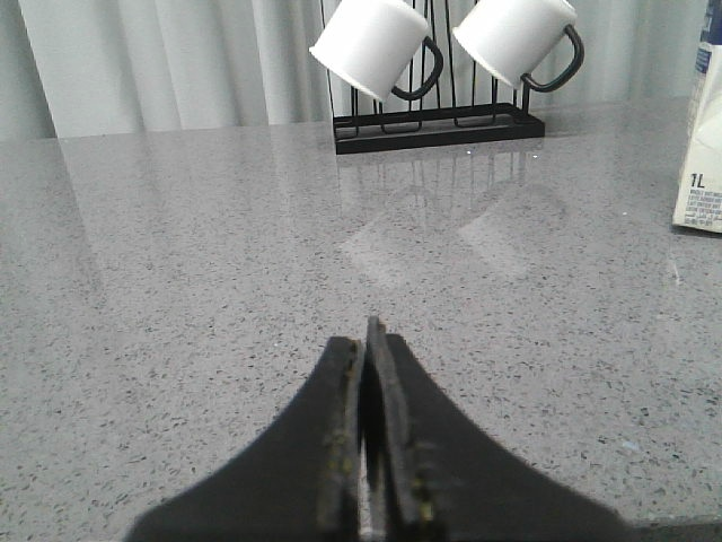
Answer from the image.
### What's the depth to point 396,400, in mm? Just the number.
89

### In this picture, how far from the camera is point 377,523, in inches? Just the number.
3.9

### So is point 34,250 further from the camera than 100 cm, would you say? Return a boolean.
False

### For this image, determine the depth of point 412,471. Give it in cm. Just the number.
6.9

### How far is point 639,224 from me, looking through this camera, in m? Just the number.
0.374

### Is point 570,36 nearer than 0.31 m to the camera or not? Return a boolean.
False

